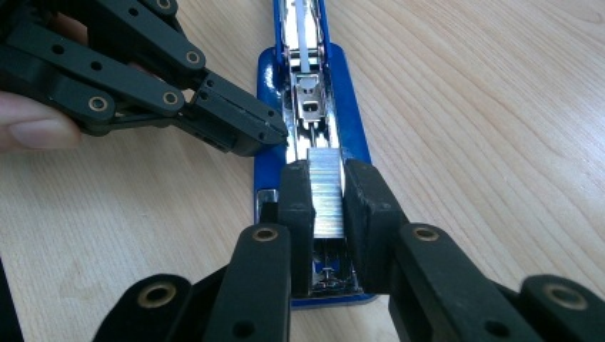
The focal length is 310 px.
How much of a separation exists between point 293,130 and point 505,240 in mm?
112

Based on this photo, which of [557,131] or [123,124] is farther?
[557,131]

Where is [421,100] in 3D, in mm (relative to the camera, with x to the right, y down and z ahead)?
(67, -39, 172)

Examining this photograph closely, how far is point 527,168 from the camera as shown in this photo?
0.157 metres

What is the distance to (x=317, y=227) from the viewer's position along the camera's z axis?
93 mm

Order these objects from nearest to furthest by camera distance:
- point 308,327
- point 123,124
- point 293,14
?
point 123,124, point 308,327, point 293,14

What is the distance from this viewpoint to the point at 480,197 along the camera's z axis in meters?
0.152

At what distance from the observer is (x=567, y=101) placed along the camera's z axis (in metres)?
0.171

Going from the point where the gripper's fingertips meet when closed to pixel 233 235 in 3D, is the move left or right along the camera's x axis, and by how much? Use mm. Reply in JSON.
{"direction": "left", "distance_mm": 41}

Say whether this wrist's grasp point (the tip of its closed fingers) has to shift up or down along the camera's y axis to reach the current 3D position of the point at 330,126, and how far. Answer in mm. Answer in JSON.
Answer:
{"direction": "up", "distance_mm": 26}

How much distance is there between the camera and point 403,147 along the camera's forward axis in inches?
6.37

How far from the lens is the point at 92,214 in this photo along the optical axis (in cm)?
15.0

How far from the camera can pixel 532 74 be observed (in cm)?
17.8

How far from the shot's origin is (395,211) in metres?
0.072

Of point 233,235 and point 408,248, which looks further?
point 233,235

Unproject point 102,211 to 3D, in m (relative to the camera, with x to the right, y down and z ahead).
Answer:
(-0.097, 0.020, 0.150)

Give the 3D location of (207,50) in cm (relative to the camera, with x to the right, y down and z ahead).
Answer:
(-5.6, -7.2, 18.5)

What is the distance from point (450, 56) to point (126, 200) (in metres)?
0.195

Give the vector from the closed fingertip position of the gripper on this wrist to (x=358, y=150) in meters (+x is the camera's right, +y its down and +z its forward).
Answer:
(0.018, -0.016, 0.036)

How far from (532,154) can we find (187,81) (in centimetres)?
17.2

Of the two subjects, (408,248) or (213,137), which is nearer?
(408,248)

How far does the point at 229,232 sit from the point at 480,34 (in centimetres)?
18.7

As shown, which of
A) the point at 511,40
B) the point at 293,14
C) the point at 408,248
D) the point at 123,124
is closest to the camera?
the point at 408,248

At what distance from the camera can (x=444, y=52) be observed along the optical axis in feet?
0.604

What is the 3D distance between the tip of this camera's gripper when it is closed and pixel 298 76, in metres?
0.057

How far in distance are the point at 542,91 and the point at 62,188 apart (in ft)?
0.862

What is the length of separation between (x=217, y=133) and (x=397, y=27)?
5.36 inches
